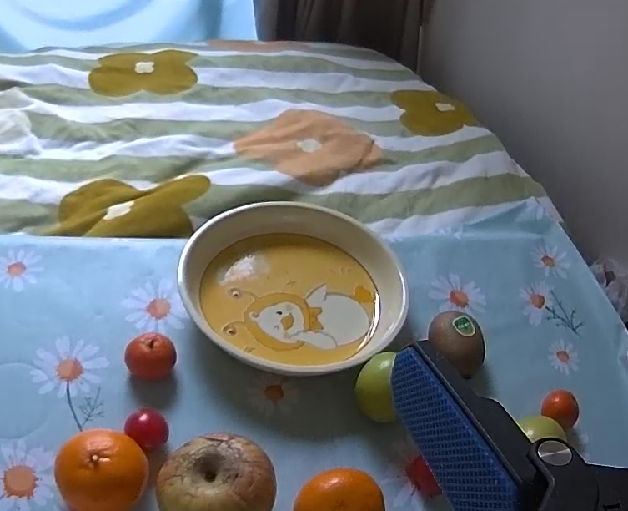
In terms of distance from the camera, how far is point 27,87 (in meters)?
0.993

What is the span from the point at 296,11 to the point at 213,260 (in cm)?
131.1

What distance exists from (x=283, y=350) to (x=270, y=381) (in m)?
0.029

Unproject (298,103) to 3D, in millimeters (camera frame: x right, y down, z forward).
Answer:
(-27, -342, 1133)

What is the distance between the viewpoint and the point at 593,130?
1003mm

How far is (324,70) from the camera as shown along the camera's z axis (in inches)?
50.50

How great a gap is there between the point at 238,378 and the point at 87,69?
100.4 centimetres

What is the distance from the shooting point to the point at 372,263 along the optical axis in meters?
0.494

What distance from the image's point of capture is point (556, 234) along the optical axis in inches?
23.60

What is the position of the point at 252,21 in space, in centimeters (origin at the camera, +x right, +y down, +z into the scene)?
(-18.2, -78.1, 159.6)

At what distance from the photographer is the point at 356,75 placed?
1308mm

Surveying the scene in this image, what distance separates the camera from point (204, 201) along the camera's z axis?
0.801m

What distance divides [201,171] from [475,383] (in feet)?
2.075

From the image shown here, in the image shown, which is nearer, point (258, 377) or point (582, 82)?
point (258, 377)

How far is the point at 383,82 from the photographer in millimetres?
1317

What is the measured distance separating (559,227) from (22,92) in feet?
3.543

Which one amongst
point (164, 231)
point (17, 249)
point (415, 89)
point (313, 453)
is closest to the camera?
point (313, 453)

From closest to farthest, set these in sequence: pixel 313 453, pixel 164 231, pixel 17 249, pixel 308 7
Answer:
pixel 313 453 → pixel 17 249 → pixel 164 231 → pixel 308 7

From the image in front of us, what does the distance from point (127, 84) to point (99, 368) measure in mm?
885

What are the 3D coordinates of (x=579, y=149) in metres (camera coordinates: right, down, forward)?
(0.624, -0.212, 1.056)

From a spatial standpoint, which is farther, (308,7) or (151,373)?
(308,7)

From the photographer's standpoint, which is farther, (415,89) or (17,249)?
(415,89)

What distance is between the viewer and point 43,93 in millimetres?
989
